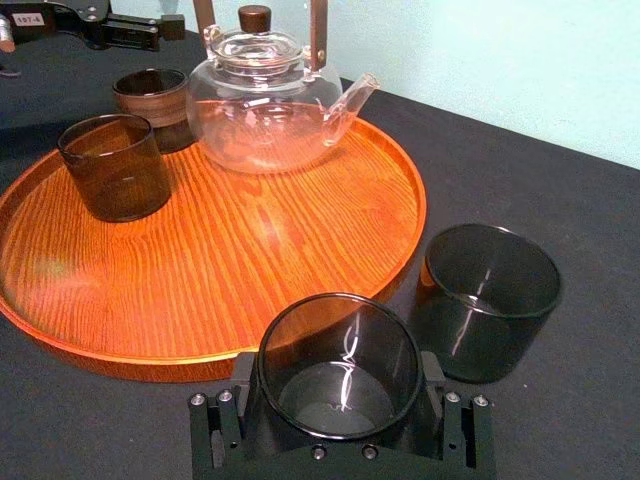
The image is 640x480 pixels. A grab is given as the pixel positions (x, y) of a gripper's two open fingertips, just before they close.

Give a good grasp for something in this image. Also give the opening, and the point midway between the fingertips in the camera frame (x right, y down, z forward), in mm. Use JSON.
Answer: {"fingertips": [[59, 184], [174, 151]], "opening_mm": 87, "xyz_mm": [-158, -62, 306]}

